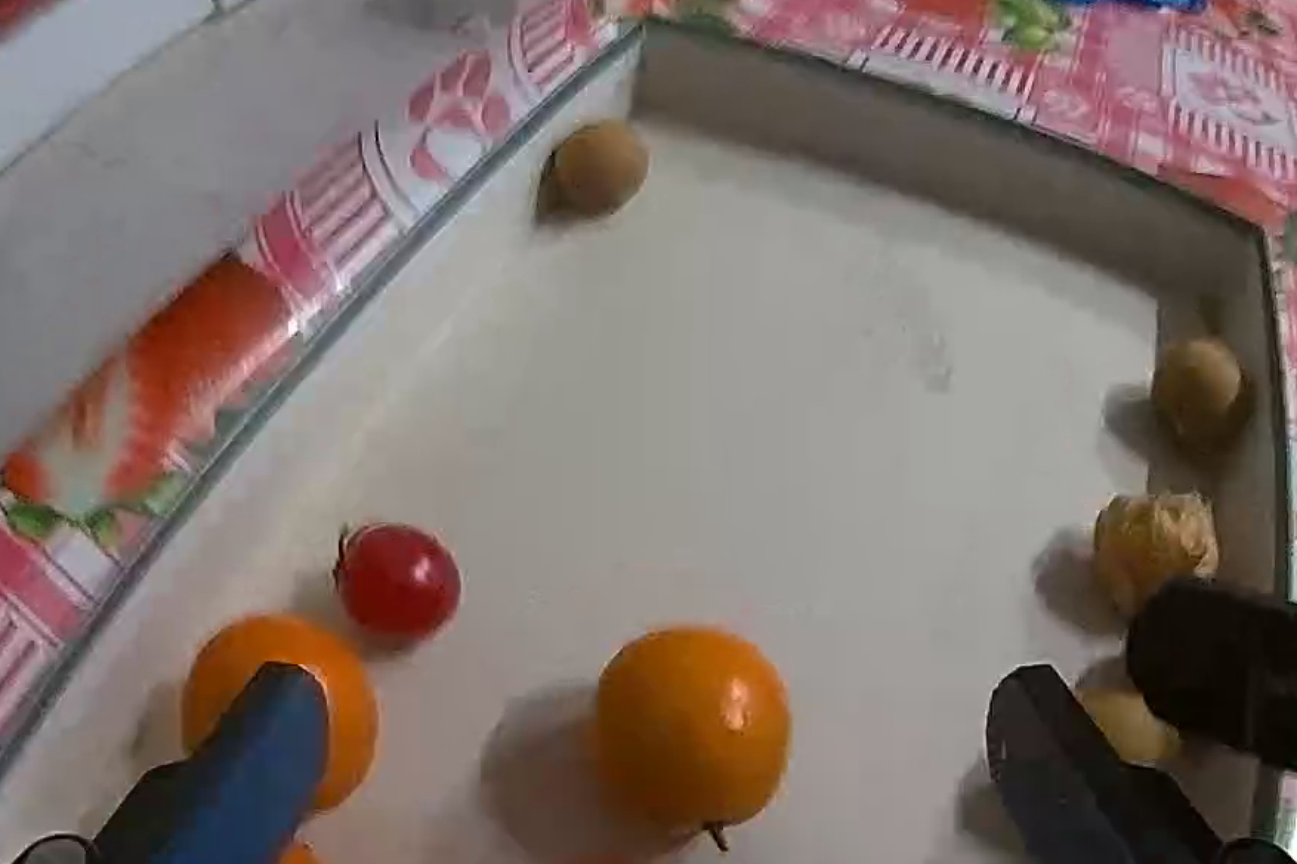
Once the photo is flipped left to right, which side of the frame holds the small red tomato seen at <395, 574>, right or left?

Right

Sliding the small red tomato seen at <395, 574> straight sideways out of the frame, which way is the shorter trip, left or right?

Left

